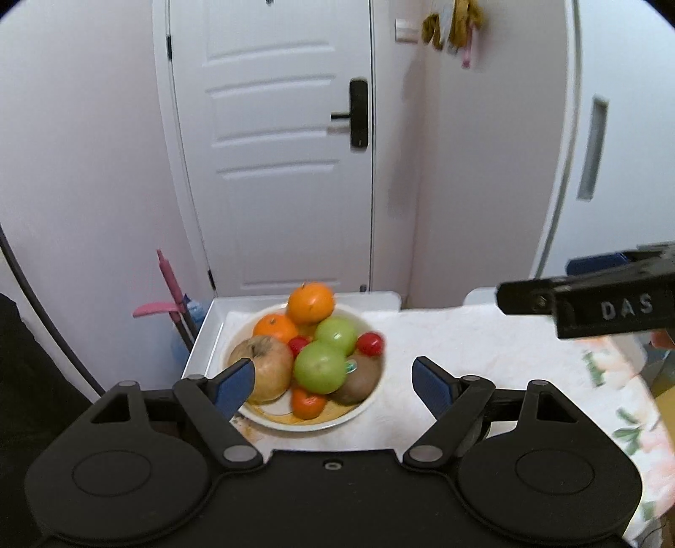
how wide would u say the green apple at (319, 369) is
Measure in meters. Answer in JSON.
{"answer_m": 0.052}

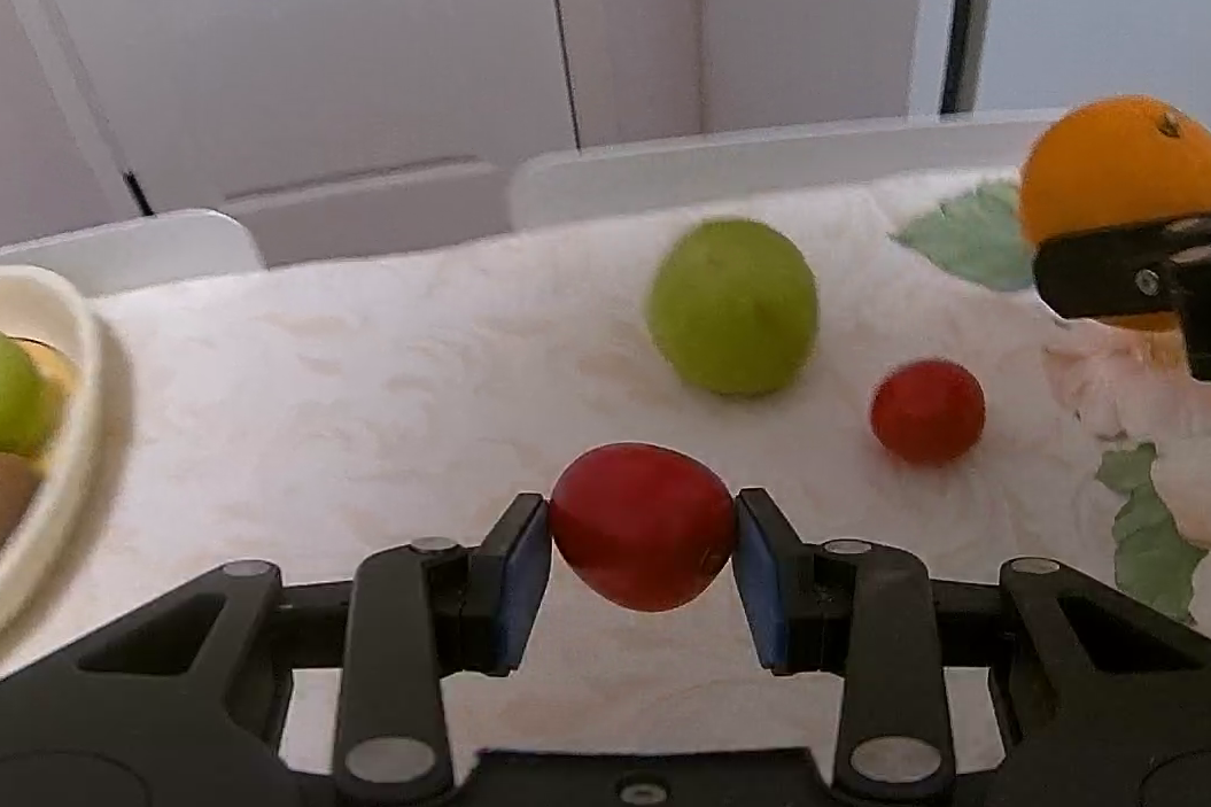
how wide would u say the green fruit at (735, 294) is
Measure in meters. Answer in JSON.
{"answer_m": 0.050}

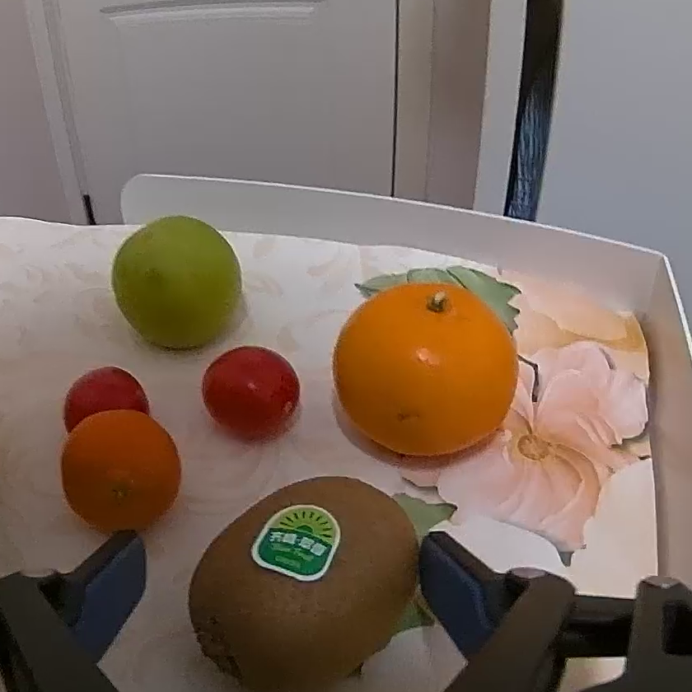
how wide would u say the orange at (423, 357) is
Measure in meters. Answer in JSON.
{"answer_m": 0.058}

